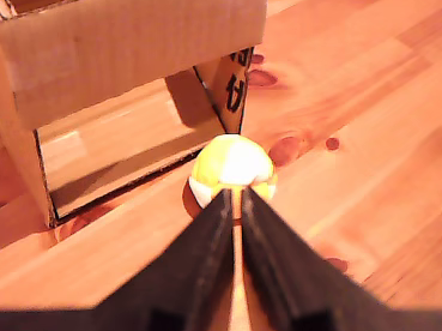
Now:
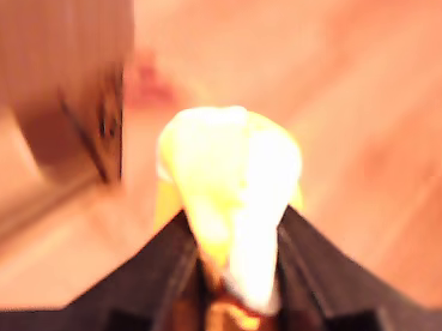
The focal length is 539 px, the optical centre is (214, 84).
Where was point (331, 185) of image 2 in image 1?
[404, 154]
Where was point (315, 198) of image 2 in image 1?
[390, 163]
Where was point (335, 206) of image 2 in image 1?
[407, 171]
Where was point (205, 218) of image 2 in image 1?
moved
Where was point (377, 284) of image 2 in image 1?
on the gripper
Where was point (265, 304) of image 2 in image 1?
moved
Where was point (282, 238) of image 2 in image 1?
on the gripper
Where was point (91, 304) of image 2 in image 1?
on the gripper
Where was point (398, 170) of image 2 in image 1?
out of view
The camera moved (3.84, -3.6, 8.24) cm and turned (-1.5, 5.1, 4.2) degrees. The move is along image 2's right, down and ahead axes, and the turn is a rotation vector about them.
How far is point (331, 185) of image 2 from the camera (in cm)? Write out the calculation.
In image 1: (404, 154)
Lens distortion: small
Corrected for the turn = (404, 154) rotated by (1.5, -5.1, -4.2) degrees = (355, 126)
Parallax in y = 126 - 185 = -59 px
Pixels from centre = 126 - 84 = 42 px
Depth = (focal length · move down - pixels from centre · move ahead) / parallax = (539 · (-3.6) - 42 · 8.24) / (-59) = (-1940.4 - 346.08) / (-59) = -2286.48 / (-59) = 38.8 cm
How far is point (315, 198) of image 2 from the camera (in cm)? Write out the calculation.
In image 1: (390, 163)
Lens distortion: small
Corrected for the turn = (390, 163) rotated by (1.5, -5.1, -4.2) degrees = (342, 136)
Parallax in y = 136 - 198 = -62 px
Pixels from centre = 136 - 84 = 52 px
Depth = (focal length · move down - pixels from centre · move ahead) / parallax = (539 · (-3.6) - 52 · 8.24) / (-62) = (-1940.4 - 428.48) / (-62) = -2368.88 / (-62) = 38.2 cm
